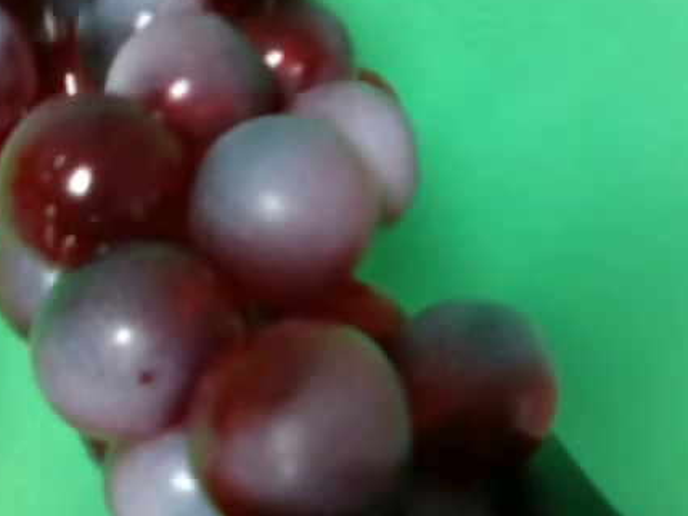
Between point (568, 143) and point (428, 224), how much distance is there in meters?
0.041

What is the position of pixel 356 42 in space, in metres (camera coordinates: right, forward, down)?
(0.003, 0.228, -0.050)

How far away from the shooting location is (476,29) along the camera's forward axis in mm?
233

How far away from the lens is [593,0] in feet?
0.780

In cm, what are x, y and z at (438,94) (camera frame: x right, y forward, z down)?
(2.3, 23.5, -4.0)

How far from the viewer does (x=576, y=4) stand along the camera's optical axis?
23.7 centimetres

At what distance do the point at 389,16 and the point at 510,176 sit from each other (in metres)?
0.050

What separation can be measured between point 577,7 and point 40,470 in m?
0.171

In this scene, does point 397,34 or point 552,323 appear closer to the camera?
point 397,34

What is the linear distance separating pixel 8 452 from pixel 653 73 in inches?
7.19

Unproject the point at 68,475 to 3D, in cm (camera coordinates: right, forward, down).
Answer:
(-6.6, 24.0, 5.2)

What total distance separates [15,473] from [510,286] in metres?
0.129

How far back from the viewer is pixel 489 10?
9.17 inches

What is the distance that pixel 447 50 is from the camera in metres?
0.233

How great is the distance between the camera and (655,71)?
24.6 cm

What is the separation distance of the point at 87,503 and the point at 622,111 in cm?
16.5

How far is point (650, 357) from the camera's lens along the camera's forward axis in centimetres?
26.7

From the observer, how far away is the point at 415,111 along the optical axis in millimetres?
235

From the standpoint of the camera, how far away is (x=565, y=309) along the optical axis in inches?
10.14
